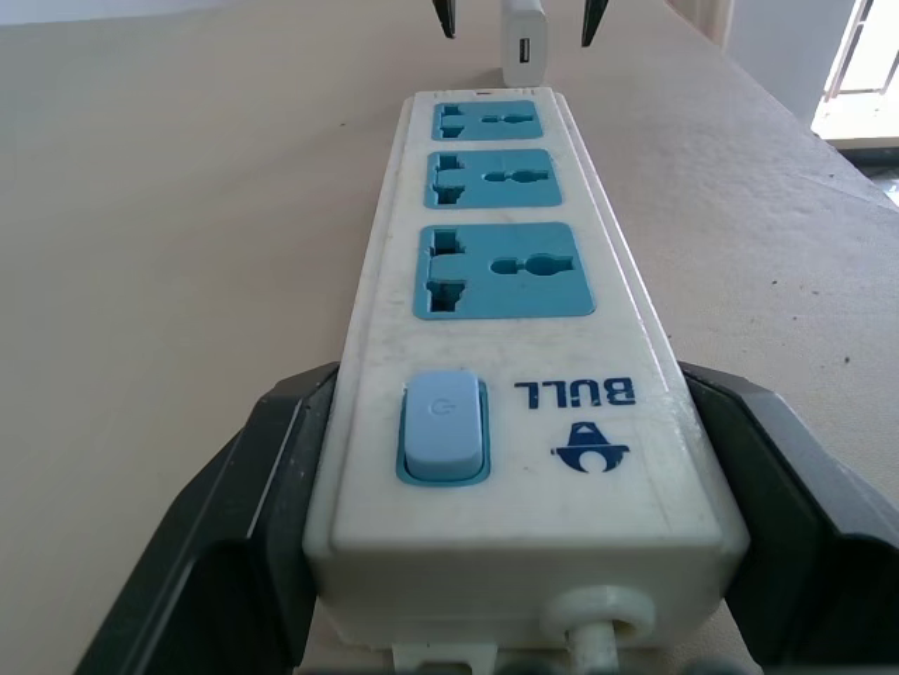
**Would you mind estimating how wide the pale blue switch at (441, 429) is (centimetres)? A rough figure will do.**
1 centimetre

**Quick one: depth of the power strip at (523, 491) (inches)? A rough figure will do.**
About 3 inches.

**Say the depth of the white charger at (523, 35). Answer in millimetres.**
It's roughly 280 millimetres from the lens.

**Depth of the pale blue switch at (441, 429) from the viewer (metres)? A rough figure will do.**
It's roughly 0.07 metres from the lens.

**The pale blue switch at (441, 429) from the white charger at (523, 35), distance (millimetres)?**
267 millimetres

